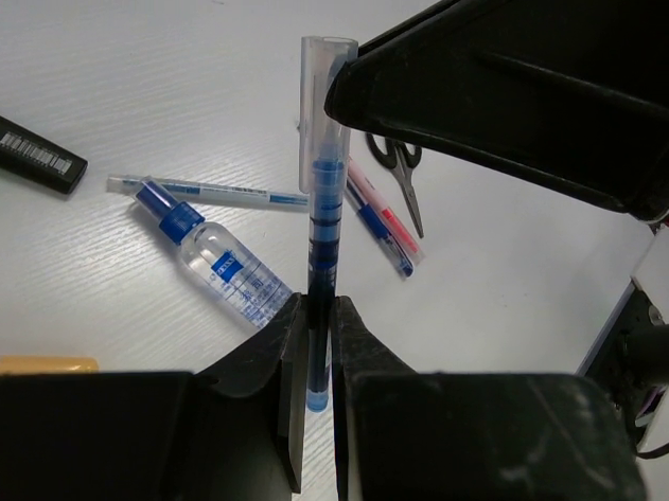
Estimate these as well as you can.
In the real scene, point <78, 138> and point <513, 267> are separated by 38.0 cm, point to point.
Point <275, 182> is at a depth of 30.6 cm.
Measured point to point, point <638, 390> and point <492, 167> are 47.5 cm apart.
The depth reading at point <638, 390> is 43.9 cm.
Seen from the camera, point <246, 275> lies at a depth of 24.4 cm.
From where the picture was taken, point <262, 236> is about 28.8 cm away.
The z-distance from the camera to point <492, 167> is 10.3 cm.
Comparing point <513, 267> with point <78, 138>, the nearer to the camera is point <78, 138>.
